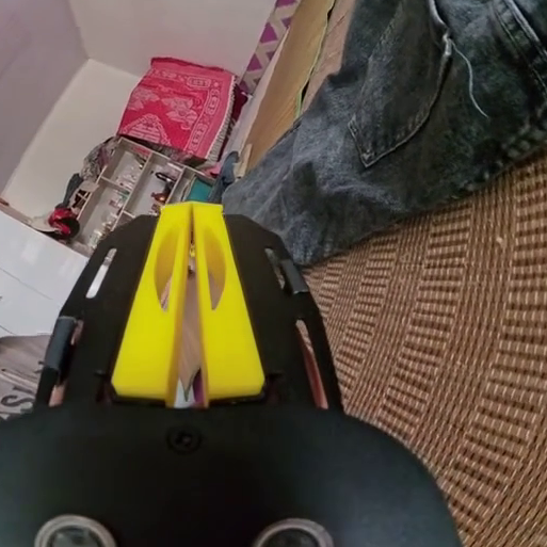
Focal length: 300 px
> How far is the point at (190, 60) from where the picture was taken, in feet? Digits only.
11.1
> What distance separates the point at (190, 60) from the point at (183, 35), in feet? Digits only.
1.5
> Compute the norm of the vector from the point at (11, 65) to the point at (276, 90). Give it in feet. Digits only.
12.2
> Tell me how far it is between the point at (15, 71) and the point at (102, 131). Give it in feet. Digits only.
5.4
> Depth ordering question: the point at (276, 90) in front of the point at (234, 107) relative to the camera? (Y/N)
Y
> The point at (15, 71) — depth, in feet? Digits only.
7.6
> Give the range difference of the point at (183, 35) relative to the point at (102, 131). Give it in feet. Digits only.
-2.5
